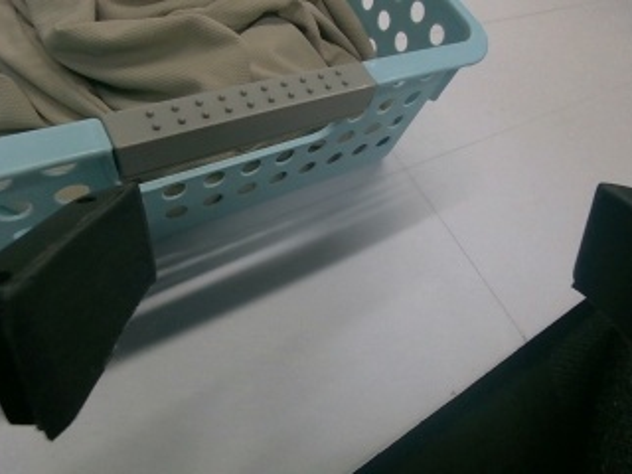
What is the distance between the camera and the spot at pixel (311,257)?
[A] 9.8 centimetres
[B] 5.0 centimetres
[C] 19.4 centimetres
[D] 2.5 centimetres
[C]
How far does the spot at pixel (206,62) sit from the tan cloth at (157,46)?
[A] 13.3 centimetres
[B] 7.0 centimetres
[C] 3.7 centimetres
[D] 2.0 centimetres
[D]
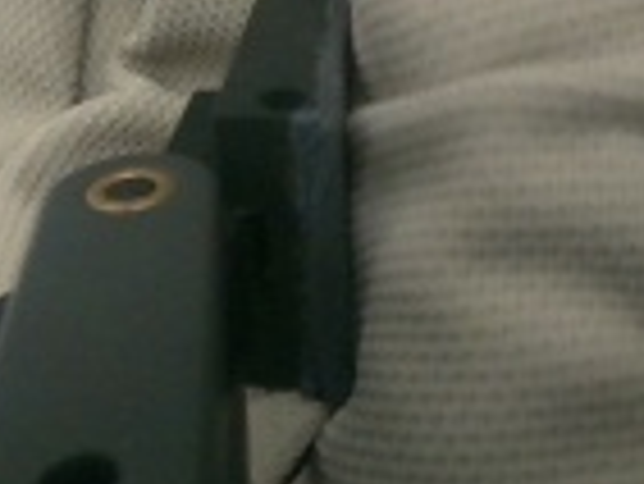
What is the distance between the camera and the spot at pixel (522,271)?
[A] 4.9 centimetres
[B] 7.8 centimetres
[B]
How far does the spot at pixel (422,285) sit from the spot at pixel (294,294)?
1.0 centimetres.
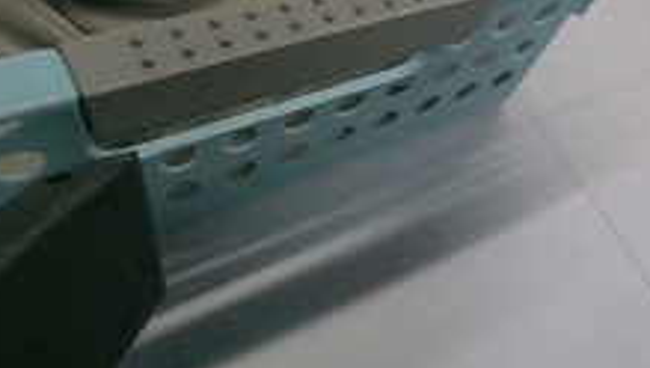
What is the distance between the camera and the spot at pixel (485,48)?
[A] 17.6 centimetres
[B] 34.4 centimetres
[A]
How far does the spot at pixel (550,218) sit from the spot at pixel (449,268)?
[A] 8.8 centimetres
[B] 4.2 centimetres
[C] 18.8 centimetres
[B]
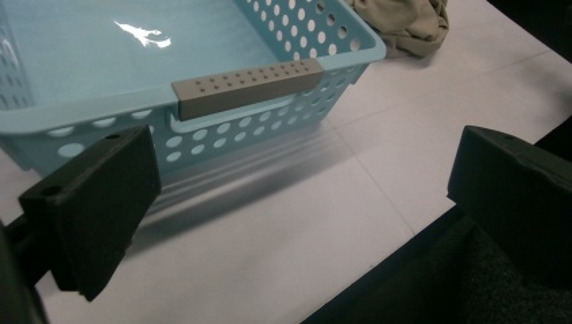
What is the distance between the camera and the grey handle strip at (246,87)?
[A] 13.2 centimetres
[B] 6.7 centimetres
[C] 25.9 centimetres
[A]
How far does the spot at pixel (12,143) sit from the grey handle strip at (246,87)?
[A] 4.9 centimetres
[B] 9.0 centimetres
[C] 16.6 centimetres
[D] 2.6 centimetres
[B]
